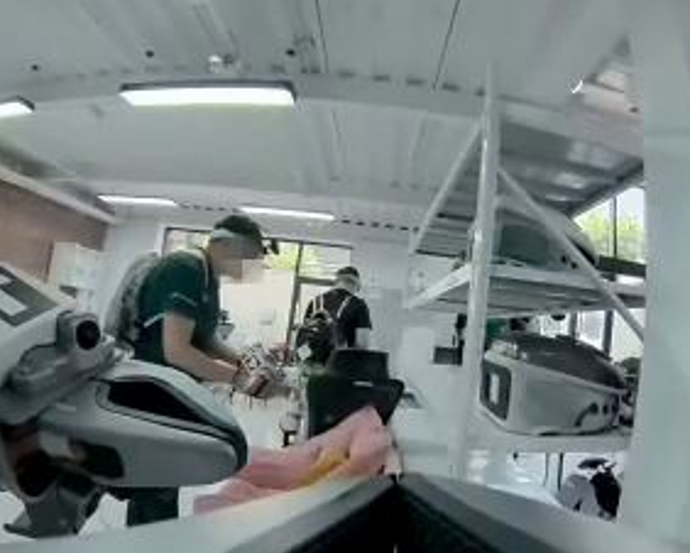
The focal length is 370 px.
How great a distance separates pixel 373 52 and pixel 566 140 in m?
1.65

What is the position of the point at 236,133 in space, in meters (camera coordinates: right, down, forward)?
(-1.060, -1.367, 3.450)

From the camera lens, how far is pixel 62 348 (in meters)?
0.19

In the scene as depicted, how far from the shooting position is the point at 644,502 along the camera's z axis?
595 millimetres

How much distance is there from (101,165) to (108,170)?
14.5cm

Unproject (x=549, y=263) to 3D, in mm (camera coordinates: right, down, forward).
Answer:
(571, -44, 939)

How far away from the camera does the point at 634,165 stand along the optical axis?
965 mm

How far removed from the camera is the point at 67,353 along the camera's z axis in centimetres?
19.2

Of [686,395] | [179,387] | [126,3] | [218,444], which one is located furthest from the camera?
[126,3]

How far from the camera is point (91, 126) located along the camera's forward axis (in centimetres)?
345.5

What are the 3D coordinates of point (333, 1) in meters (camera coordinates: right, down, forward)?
(-0.101, -1.492, 1.779)

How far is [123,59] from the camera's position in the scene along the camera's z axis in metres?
2.41

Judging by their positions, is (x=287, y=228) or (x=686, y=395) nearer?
(x=686, y=395)

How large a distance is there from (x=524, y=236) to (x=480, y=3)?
1.46 m

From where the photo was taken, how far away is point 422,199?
4.17 metres

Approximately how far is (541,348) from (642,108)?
751mm

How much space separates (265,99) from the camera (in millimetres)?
2228

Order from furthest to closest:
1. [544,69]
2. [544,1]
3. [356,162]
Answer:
[356,162]
[544,69]
[544,1]

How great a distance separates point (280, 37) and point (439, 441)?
2.63 meters

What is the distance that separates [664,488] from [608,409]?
0.945ft

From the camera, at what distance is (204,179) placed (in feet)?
14.86

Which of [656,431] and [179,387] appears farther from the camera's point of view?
[656,431]

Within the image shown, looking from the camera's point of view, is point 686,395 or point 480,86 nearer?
point 686,395
